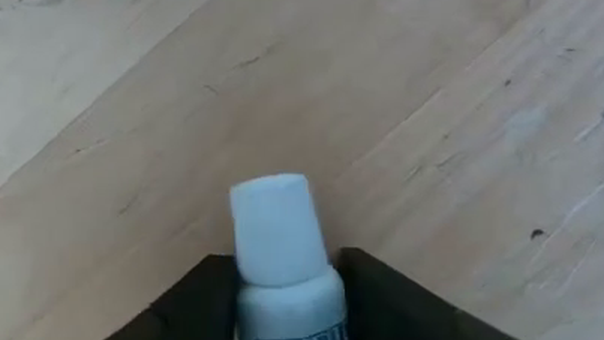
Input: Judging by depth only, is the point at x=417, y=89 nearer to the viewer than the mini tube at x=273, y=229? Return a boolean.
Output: False
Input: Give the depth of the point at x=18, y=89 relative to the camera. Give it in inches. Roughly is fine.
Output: Approximately 4 in
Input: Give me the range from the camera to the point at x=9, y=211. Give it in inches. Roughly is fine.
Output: Approximately 4 in
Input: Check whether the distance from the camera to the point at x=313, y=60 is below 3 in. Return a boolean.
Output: False
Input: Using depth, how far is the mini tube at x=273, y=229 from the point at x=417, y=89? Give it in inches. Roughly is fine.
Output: Approximately 2 in
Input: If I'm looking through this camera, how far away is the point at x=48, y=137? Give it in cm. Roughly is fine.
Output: Approximately 10 cm
